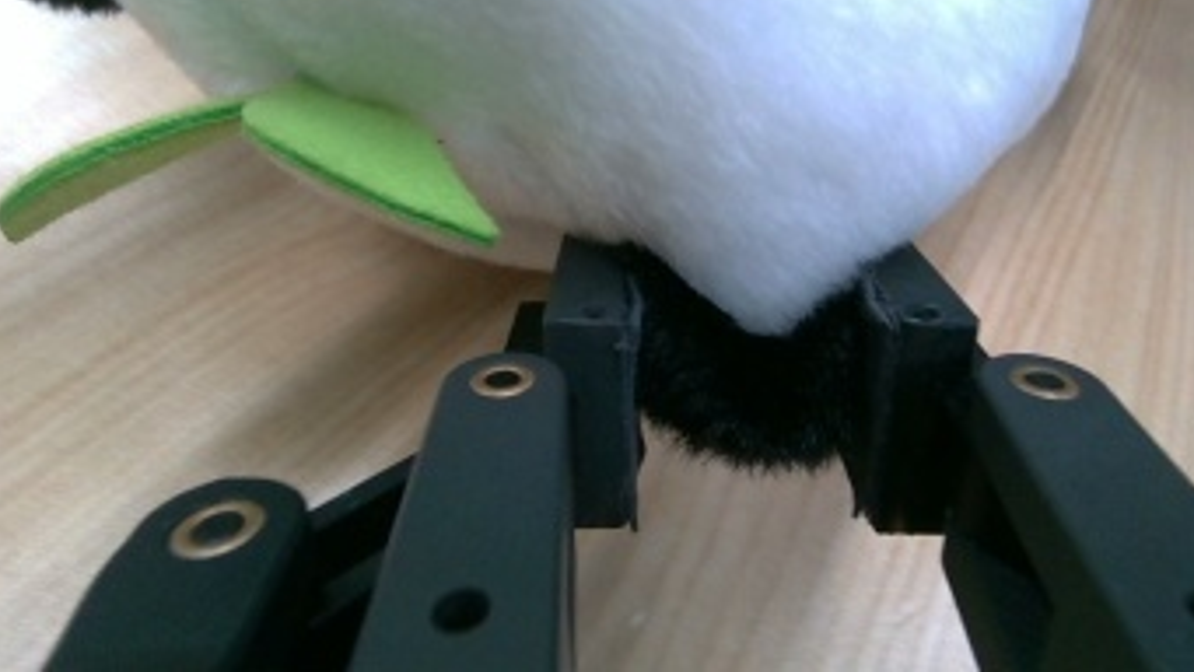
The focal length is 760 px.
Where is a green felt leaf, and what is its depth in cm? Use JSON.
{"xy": [351, 141], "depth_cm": 8.2}
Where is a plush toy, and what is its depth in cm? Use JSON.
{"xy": [695, 50], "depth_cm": 7.5}
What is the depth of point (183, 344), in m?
0.123
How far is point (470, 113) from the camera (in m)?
0.084
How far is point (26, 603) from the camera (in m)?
0.099
